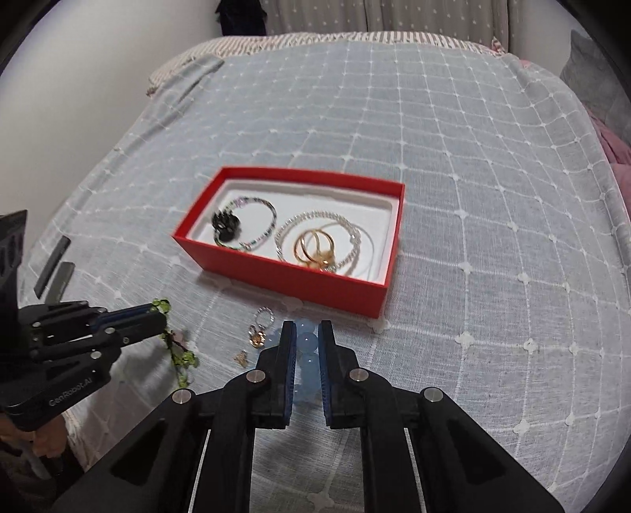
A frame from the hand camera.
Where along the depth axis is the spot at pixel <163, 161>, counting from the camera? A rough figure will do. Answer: approximately 42 centimeters
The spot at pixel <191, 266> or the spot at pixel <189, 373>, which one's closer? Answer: the spot at pixel <189, 373>
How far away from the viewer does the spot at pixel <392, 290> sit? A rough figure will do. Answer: approximately 19 centimeters
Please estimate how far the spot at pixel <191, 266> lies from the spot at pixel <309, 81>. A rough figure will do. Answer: approximately 61 centimeters
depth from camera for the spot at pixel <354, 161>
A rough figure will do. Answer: approximately 30 centimeters
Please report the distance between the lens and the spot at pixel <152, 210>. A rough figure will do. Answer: approximately 31 centimeters
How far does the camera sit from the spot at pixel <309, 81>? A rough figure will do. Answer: approximately 54 centimeters
